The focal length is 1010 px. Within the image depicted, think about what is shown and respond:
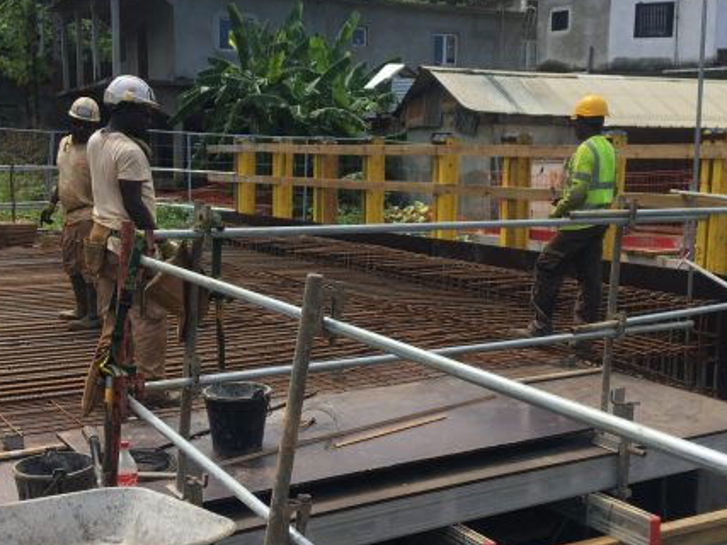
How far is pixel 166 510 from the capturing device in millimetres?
2993

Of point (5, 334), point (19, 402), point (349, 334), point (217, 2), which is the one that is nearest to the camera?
point (349, 334)

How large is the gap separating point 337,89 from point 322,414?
18.1m

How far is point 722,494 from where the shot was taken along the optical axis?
5.64m

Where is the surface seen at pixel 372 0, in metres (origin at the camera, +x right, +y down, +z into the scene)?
(0.27, -8.33, 31.25)

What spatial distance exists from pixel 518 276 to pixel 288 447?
673 cm

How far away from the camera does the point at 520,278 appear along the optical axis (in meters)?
9.00

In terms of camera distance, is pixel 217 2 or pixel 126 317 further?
pixel 217 2

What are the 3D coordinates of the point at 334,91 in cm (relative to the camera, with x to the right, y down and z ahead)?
(-63, -401, 2252)

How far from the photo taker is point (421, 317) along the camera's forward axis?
24.4 ft

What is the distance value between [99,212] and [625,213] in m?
2.72

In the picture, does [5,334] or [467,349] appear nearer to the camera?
[467,349]

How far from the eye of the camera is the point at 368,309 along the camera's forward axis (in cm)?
777

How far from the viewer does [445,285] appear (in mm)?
9110

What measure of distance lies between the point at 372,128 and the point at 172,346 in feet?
65.8

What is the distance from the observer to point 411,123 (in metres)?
24.0

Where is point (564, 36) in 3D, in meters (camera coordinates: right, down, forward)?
(6.62, -7.76, 33.19)

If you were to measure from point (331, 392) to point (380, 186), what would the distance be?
5.48 meters

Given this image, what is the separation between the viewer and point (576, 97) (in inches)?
906

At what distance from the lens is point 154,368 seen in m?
5.25

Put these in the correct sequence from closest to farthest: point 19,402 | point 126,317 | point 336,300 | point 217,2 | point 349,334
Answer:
point 349,334, point 336,300, point 126,317, point 19,402, point 217,2

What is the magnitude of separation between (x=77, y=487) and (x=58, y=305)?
4.88 m

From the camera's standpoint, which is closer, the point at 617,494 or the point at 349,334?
the point at 349,334
